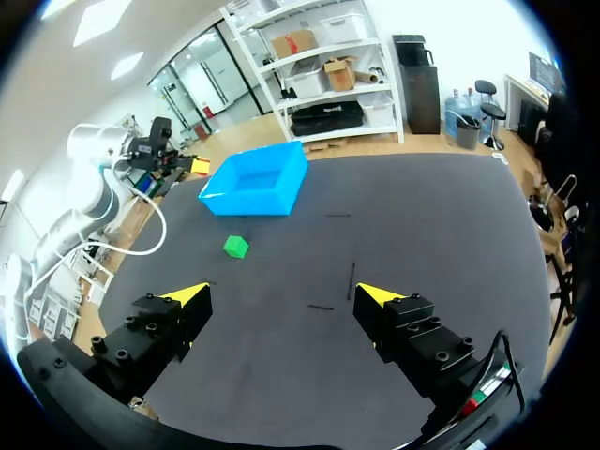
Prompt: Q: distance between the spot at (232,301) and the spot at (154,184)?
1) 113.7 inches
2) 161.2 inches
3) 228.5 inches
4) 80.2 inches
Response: 2) 161.2 inches

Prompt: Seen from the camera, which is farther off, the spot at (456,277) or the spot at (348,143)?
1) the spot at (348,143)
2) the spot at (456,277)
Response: 1) the spot at (348,143)

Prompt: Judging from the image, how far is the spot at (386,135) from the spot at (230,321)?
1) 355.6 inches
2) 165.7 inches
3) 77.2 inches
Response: 3) 77.2 inches

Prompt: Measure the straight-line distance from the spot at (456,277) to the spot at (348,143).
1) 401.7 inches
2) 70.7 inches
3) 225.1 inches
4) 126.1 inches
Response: 2) 70.7 inches

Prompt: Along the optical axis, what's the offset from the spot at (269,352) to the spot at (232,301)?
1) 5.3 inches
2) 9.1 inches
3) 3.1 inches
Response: 3) 3.1 inches

